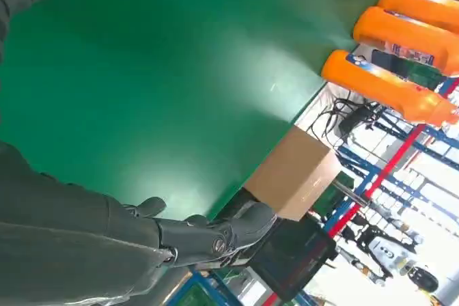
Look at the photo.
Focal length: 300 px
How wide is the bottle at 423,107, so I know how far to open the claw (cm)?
5.8
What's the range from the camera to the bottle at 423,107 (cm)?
56.5
